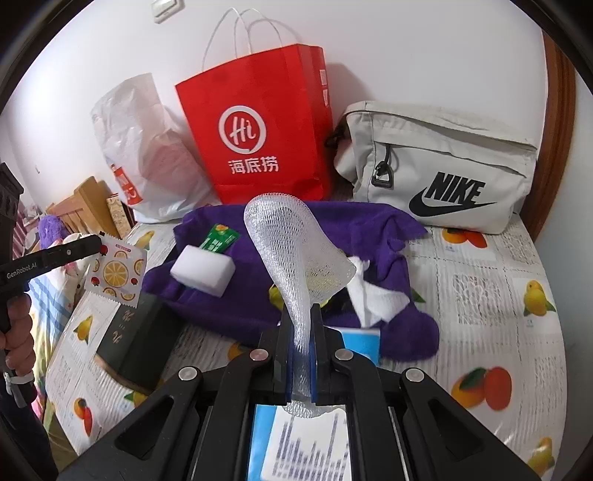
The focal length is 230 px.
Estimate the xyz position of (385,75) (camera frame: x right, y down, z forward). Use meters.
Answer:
(0.147, -0.308, 0.290)

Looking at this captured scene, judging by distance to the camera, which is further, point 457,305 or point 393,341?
point 457,305

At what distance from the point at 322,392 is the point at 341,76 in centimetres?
44.1

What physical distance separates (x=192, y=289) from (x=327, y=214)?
22.9 centimetres

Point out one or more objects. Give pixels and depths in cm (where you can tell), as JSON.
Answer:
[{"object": "fruit-printed counter cover", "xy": [481, 281], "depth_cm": 23.9}, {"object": "white foam mesh sleeve", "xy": [292, 244]}, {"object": "crumpled purple towel", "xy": [370, 229], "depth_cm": 30.1}, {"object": "dark green box", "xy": [136, 333], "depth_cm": 19.5}, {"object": "flat fruit-patterned sachet", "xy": [116, 273], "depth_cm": 17.6}, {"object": "black logo", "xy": [440, 174], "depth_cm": 25.6}]

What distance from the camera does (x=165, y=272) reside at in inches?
11.94

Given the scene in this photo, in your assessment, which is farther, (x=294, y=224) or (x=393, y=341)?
(x=393, y=341)

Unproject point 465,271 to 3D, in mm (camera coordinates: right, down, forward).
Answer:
(227, 27, 256)

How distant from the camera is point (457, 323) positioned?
21.1 cm

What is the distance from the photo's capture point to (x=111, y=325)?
0.205 metres

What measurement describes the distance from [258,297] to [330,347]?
204 mm

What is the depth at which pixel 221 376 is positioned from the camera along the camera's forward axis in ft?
0.234

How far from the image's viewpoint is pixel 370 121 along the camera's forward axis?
0.890 feet

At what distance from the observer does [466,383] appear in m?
0.160

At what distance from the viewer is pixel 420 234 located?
299 mm

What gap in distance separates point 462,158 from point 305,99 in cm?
23.1

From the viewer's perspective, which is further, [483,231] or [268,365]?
[483,231]

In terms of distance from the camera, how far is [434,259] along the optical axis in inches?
11.01
